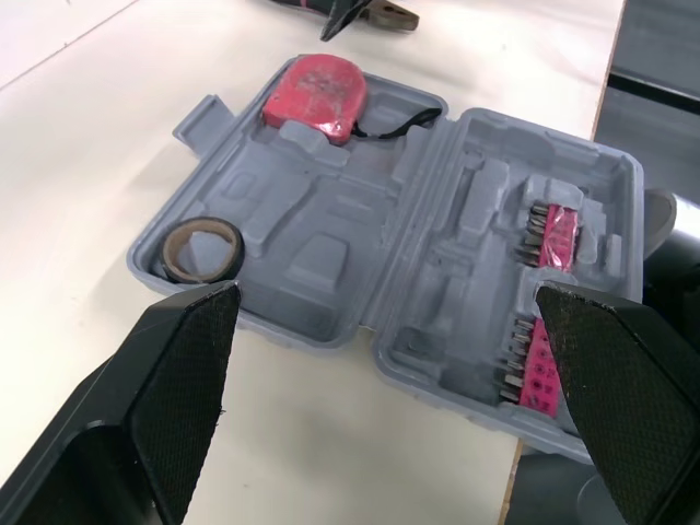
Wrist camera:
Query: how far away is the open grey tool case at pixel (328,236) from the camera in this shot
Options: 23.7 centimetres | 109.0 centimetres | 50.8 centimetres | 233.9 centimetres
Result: 23.7 centimetres
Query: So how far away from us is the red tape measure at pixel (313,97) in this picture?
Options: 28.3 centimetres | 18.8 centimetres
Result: 28.3 centimetres
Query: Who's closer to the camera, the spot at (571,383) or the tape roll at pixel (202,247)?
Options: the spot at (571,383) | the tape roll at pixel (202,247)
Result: the spot at (571,383)
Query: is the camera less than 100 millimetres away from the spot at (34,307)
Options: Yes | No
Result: No
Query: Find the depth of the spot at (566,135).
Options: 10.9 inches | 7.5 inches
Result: 10.9 inches
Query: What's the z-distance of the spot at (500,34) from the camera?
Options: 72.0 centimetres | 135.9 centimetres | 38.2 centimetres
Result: 38.2 centimetres
